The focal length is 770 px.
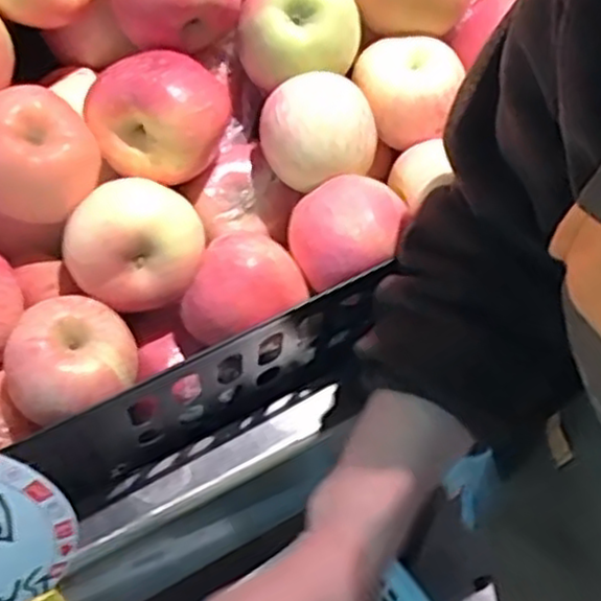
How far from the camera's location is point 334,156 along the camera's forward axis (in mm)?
453

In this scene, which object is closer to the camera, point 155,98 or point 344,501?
point 344,501

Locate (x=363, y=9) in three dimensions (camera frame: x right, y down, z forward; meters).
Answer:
(0.040, -0.183, 0.491)

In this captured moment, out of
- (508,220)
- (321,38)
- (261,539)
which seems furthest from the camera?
(261,539)

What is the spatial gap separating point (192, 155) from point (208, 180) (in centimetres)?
3.7

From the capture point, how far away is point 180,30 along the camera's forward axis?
1.548 feet

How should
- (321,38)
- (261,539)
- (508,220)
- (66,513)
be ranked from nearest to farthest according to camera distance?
(508,220) < (66,513) < (321,38) < (261,539)

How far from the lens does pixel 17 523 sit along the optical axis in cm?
39.1

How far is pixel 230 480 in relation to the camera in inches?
19.36

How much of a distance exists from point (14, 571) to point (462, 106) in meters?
0.330

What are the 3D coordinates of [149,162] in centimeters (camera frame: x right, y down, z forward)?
(-8.6, -7.9, 45.5)

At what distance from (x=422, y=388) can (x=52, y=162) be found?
0.231m

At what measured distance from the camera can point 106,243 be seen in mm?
418

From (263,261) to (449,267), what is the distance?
10.8cm

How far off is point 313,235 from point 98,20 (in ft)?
0.617

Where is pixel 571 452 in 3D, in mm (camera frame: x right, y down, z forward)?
(154, 86, 428)

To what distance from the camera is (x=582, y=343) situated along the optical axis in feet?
0.987

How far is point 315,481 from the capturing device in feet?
2.017

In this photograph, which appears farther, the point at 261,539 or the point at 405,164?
the point at 261,539

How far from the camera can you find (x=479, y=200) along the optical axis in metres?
0.377

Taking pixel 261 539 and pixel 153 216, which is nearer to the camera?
pixel 153 216

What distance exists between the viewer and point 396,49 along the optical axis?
500mm

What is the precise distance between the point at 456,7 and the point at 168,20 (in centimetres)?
18.3
